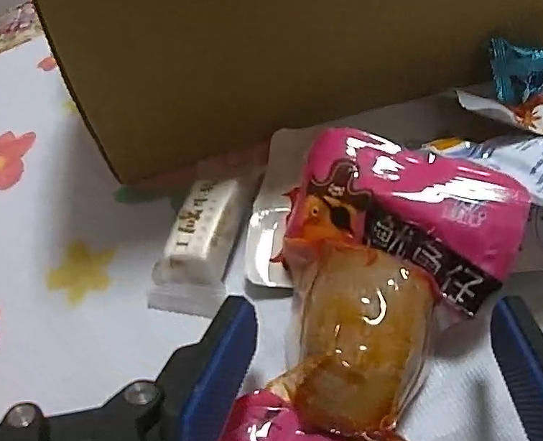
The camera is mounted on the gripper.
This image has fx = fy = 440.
I need to know which of the teal candy wrapper at (x=539, y=65) and the pink snack pouch at (x=381, y=245) is farther from the camera. Format: JSON -> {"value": "teal candy wrapper"}
0.2 metres: is the white bar packet at (x=198, y=238) farther than that from the camera? Format: JSON -> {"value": false}
Which of the bed at (x=22, y=259) and the surface at (x=291, y=232) is at the front, depth-wise? Format: JSON -> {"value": "surface at (x=291, y=232)"}
